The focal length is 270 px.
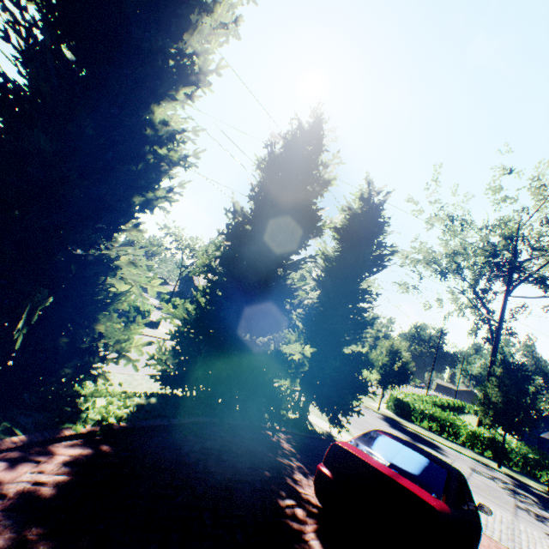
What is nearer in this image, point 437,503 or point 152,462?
point 437,503

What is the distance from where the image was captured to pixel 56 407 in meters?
4.38

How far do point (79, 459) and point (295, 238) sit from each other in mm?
7020

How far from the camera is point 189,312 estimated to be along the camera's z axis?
30.3 feet

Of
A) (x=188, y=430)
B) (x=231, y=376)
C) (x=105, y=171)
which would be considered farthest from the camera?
(x=231, y=376)

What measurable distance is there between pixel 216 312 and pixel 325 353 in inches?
247

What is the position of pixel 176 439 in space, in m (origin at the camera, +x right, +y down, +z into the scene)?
(-1.78, 3.00, 4.98)

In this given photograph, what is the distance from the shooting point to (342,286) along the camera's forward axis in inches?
515

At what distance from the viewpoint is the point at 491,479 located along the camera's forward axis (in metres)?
15.0

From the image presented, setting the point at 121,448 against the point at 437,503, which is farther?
the point at 121,448

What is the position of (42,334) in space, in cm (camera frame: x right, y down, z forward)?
(-350, 90, 414)

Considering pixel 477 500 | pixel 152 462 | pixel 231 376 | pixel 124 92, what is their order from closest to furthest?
pixel 152 462, pixel 124 92, pixel 231 376, pixel 477 500

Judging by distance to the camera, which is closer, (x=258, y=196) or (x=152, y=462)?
(x=152, y=462)

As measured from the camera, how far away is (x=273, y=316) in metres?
7.80

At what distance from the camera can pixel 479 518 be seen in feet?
17.7

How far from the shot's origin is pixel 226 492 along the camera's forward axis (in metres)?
4.01

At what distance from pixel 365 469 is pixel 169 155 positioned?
21.3 ft

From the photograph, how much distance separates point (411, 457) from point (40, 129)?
8.57m

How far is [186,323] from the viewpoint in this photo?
860 cm

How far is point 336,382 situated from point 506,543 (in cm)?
682

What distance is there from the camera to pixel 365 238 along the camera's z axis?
1305 cm

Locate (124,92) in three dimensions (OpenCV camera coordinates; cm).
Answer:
(-235, -286, 431)

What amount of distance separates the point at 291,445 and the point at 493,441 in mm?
21113
